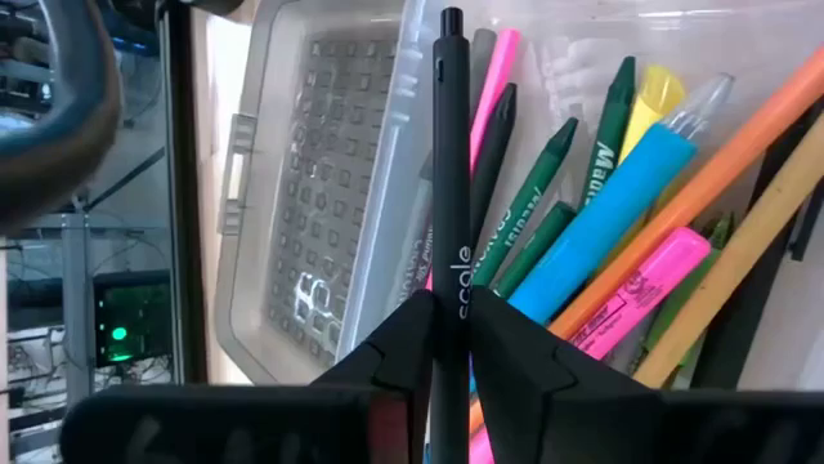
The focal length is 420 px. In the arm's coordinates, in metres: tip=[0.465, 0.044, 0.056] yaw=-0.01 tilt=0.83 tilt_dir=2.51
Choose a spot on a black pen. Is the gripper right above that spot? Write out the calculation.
Black pen: at (449, 193)
Spot straight below the gripper: (519, 302)
Error right in the picture: about 0.007 m, after correcting for the viewing angle (in raw pixels, the point is left of the landing spot)
Error up in the picture: about 0.028 m
Picture right, in the arm's axes = (cos(yaw), sin(yaw)) = (cos(-0.01), sin(-0.01)) = (1.000, -0.010)
Picture up, in the arm's axes = (-sin(yaw), cos(yaw)) = (0.010, 1.000)
Move = error right * picture right + error up * picture up = 0.007 * (1.000, -0.010) + 0.028 * (0.010, 1.000) = (0.007, 0.028) m
Target = tip + move = (0.465, 0.044) + (0.007, 0.028) = (0.472, 0.072) m
Distance to move = sqrt(0.007^2 + 0.028^2) = 0.029 m
Lined up (within 0.02 m)? 0.029 >= 0.02, so no
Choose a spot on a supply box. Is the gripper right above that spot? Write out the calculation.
Supply box: at (321, 193)
Spot straight below the gripper: (519, 302)
Error right in the picture: about -0.134 m
Error up in the picture: about 0.056 m
Picture right, in the arm's axes = (cos(yaw), sin(yaw)) = (cos(-0.01), sin(-0.01)) = (1.000, -0.010)
Picture up, in the arm's axes = (-sin(yaw), cos(yaw)) = (0.010, 1.000)
Move = error right * picture right + error up * picture up = -0.134 * (1.000, -0.010) + 0.056 * (0.010, 1.000) = (-0.133, 0.057) m
Target = tip + move = (0.465, 0.044) + (-0.133, 0.057) = (0.332, 0.101) m
Distance to move = sqrt((-0.133)^2 + 0.057^2) = 0.145 m
Lined up (within 0.02 m)? 0.145 >= 0.02, so no
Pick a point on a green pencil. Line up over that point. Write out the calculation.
Green pencil: at (603, 147)
Spot straight below the gripper: (519, 302)
Error right in the picture: about 0.026 m
Error up in the picture: about 0.047 m
Picture right, in the arm's axes = (cos(yaw), sin(yaw)) = (cos(-0.01), sin(-0.01)) = (1.000, -0.010)
Picture up, in the arm's axes = (-sin(yaw), cos(yaw)) = (0.010, 1.000)
Move = error right * picture right + error up * picture up = 0.026 * (1.000, -0.010) + 0.047 * (0.010, 1.000) = (0.026, 0.047) m
Target = tip + move = (0.465, 0.044) + (0.026, 0.047) = (0.491, 0.091) m
Distance to move = sqrt(0.026^2 + 0.047^2) = 0.054 m
Lined up before the move (within 0.02 m)? 0.054 >= 0.02, so no
